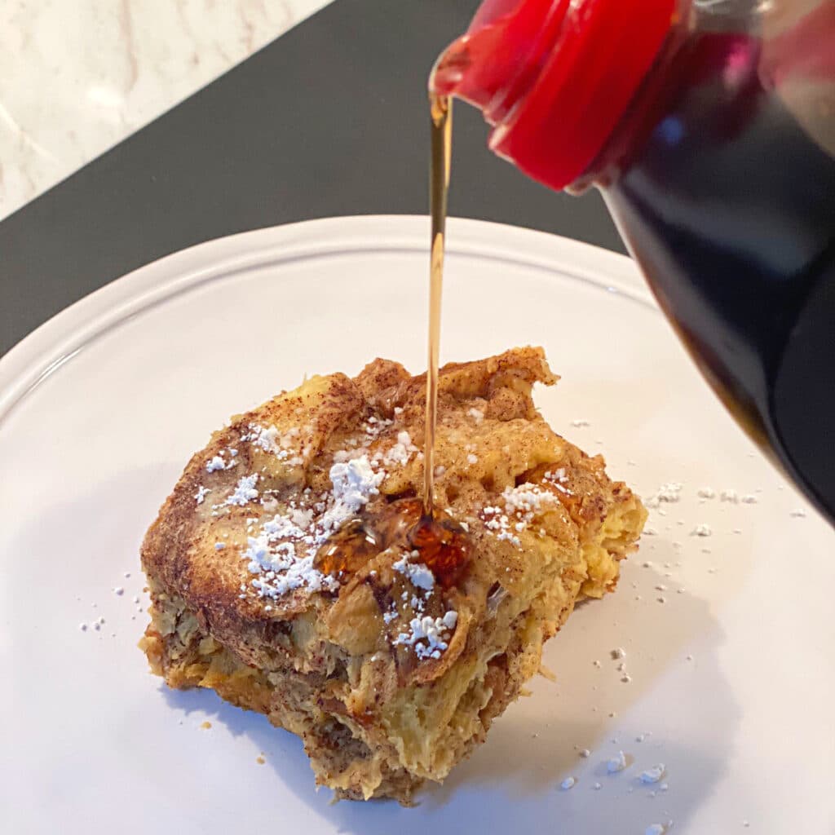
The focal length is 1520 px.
the pouring syrup stream @ (437, 281) longest visible dimension (centimeters) = 7.3
width (the custard soaked bread @ (367, 569)) (centimeters) = 8.2
the custard soaked bread @ (367, 569) distance from viewpoint (centimeters) = 29.2
